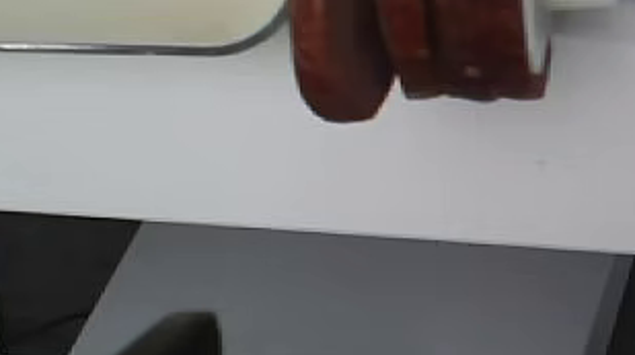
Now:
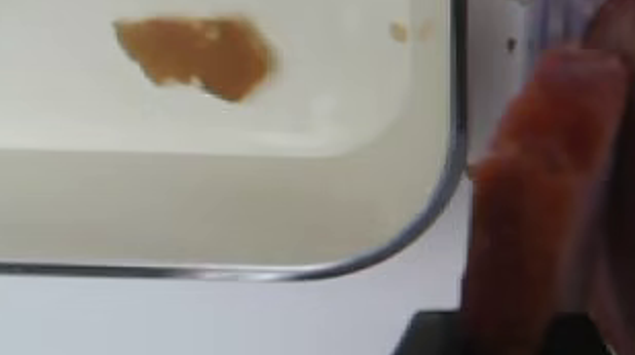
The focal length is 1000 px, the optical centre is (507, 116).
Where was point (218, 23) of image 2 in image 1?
out of view
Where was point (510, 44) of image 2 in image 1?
out of view
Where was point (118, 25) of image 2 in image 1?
out of view
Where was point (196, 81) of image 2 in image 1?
out of view
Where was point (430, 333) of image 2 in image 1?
on the gripper
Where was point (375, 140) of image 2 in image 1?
out of view
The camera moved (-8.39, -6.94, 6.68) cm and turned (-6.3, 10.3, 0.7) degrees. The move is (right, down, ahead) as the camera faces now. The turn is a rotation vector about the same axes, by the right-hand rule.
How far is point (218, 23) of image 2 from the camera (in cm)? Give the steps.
In image 1: out of view, so can't triangulate
Depth ≈ 17.1 cm
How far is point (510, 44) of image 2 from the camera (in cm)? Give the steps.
In image 1: out of view, so can't triangulate
Depth ≈ 17.5 cm
